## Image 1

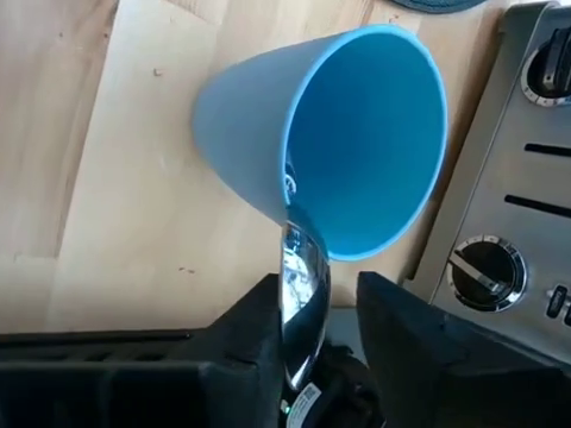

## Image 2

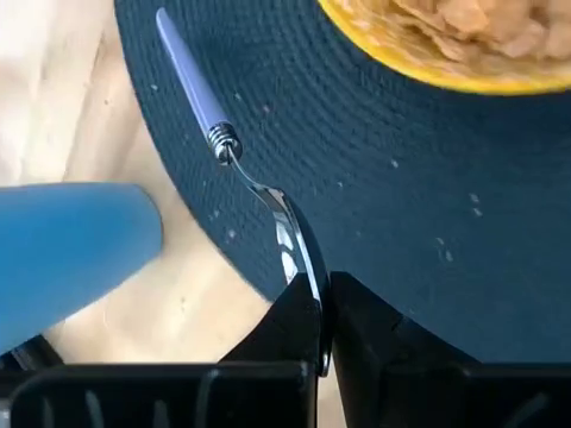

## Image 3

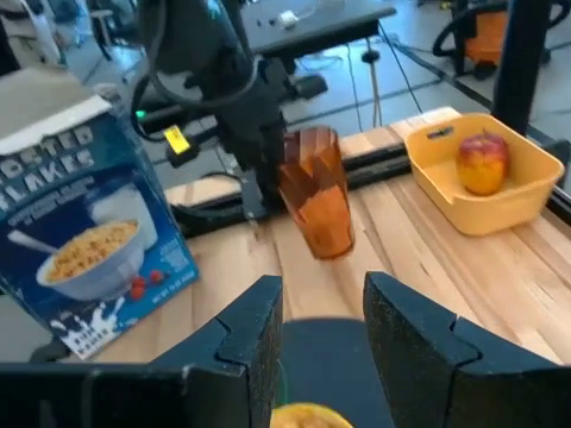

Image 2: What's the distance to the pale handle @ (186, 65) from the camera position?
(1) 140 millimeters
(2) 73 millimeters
(1) 140 millimeters
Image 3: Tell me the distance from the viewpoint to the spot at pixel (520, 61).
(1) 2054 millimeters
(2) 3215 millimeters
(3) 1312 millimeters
(3) 1312 millimeters
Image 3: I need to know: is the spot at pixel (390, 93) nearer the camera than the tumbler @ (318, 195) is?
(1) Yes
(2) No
(2) No
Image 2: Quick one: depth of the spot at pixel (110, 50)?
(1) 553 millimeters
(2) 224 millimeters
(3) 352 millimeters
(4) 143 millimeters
(2) 224 millimeters
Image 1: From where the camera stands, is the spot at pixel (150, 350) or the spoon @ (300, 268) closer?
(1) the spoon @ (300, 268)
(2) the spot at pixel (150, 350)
(1) the spoon @ (300, 268)
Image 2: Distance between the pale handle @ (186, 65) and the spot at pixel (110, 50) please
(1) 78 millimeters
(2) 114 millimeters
(2) 114 millimeters
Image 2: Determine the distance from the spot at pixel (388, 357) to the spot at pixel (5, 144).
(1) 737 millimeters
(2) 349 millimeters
(2) 349 millimeters
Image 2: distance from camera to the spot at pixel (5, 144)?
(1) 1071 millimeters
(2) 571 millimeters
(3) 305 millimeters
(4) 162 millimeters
(3) 305 millimeters
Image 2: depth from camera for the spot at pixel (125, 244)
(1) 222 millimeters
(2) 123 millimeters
(1) 222 millimeters
